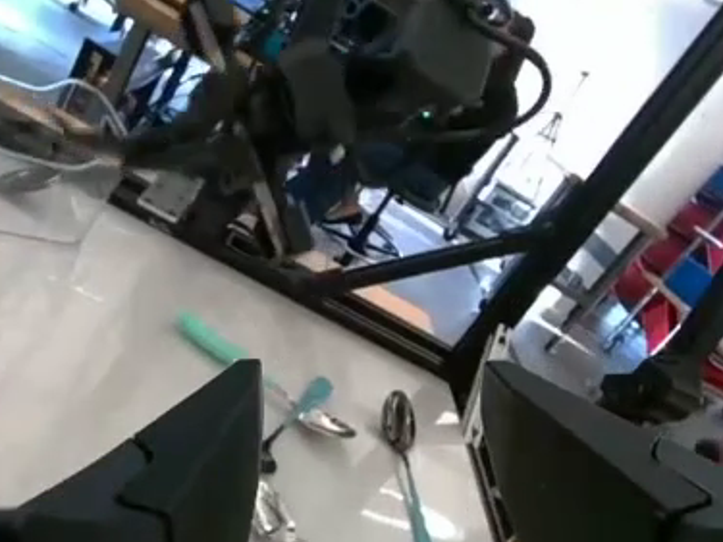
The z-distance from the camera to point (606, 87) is 455 centimeters.
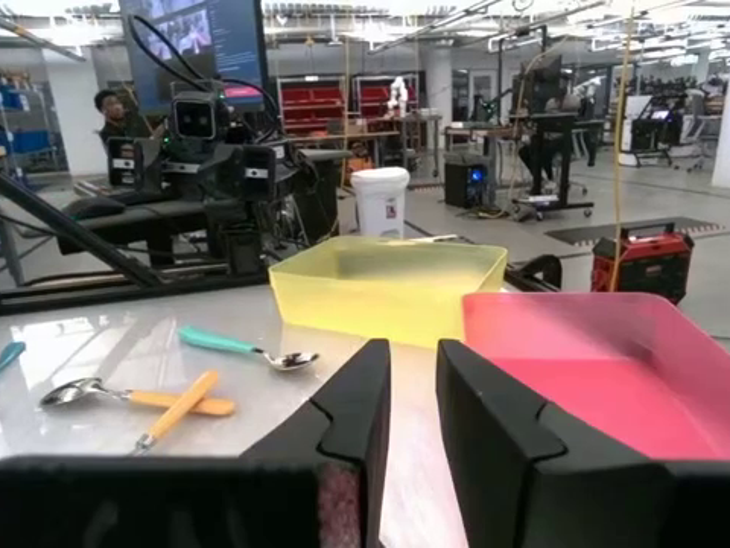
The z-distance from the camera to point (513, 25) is 530 centimeters.
